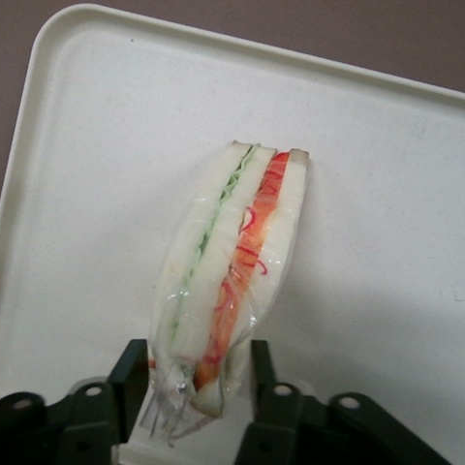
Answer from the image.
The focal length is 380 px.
**Question:** Is the sandwich near (226, 263) small enough across to fit a 9.5 cm opening?
A: No B: Yes
**Answer:** B

**Question:** What's your best estimate of how long the sandwich near (226, 263) is?
A: 14.0 cm B: 8.1 cm
**Answer:** A

